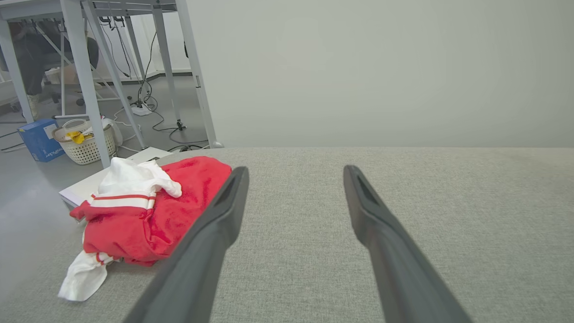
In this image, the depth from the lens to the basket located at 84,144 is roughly 101 cm.
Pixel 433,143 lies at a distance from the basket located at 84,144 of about 132 cm.
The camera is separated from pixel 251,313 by 20 cm.
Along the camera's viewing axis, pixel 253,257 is 24 cm out.
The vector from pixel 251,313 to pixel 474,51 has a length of 63 cm.
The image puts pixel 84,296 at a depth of 21 cm.
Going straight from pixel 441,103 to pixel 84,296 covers 70 cm.
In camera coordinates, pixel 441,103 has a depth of 56 cm.
